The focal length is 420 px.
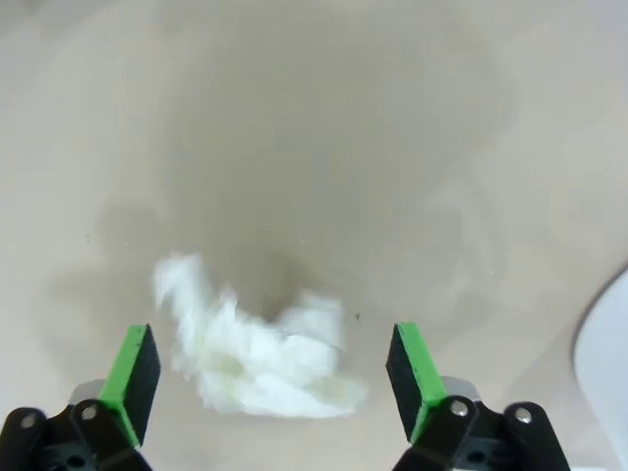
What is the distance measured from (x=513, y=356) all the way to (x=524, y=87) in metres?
0.15

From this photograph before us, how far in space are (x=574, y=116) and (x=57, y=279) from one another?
0.24 metres

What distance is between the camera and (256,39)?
0.13 meters

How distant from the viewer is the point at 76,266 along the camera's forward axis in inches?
6.56

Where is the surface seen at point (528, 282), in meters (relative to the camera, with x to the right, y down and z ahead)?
(0.104, 0.023, 0.183)

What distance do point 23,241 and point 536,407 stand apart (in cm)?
20.7

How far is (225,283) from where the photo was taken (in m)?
0.17

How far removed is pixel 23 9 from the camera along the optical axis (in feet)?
0.36

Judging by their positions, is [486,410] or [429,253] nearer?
[486,410]

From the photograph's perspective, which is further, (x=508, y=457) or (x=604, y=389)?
(x=604, y=389)

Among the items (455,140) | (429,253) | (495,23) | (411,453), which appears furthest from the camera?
(429,253)

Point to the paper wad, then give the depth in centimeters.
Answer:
(253,359), 14.5 centimeters

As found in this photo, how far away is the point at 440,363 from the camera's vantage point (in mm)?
206

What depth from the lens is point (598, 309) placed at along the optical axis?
0.621 feet

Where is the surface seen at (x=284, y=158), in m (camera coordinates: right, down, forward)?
(-0.010, -0.028, 0.148)

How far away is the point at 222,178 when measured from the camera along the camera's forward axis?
0.15 metres

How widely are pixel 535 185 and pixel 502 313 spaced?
69mm

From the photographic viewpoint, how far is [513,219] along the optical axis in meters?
0.17
